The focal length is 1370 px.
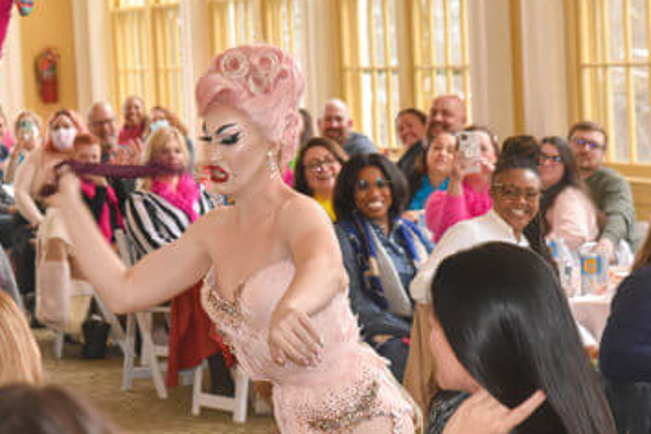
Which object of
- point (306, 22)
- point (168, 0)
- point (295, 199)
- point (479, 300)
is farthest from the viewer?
point (168, 0)

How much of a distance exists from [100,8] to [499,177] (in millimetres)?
10826

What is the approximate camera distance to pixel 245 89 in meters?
2.70

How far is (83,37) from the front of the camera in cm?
1528

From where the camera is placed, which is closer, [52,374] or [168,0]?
[52,374]

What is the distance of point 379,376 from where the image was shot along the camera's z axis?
269 centimetres

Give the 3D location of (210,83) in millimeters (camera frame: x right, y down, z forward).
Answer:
(-227, -264, 2706)

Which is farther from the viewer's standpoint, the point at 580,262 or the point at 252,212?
the point at 580,262

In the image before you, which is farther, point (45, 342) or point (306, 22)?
point (306, 22)

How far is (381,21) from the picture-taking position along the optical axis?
10889mm

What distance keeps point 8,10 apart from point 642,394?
6.50 ft

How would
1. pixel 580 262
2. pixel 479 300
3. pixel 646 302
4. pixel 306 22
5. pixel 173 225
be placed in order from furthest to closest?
pixel 306 22, pixel 173 225, pixel 580 262, pixel 646 302, pixel 479 300

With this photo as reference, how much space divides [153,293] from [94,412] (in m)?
1.61

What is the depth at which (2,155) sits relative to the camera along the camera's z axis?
11.7 metres

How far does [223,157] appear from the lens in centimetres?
270

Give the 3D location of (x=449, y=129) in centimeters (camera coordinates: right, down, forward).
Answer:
(74, -52, 832)

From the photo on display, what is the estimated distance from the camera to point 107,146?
10.3 meters

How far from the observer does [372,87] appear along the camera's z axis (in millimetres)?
11122

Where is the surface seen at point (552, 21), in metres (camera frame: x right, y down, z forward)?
(1.46, -1.26, 8.96)

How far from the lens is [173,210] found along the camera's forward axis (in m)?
6.84

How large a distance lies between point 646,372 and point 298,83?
1.49m

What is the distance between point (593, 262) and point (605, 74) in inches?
137

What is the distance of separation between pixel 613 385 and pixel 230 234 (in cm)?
114
